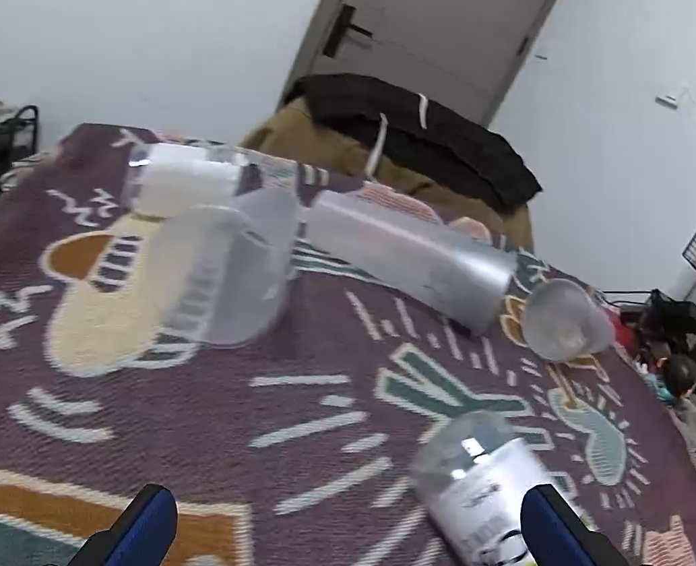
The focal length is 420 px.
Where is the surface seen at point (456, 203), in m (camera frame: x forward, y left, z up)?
(0.731, -0.195, 0.149)

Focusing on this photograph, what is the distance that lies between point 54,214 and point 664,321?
0.837 meters

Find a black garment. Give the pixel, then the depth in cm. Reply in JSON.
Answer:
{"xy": [410, 141], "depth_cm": 73.1}

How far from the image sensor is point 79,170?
1.135 ft

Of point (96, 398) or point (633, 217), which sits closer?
point (96, 398)

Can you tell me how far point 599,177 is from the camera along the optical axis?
1.126 metres

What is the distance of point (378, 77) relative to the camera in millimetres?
1579

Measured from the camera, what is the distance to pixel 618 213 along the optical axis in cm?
104.2

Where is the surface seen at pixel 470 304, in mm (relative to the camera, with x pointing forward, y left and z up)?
(344, -104, -16)

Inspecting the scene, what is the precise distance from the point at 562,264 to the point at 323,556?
1287mm

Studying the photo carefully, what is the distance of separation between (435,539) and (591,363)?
38.0 cm

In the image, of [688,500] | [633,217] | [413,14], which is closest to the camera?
[688,500]

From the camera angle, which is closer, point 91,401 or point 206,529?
point 206,529

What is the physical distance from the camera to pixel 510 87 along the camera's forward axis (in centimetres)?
165.9

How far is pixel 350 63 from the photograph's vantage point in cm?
152.4

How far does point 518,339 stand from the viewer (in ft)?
1.364

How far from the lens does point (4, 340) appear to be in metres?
0.180

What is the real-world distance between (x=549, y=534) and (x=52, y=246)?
0.346 m
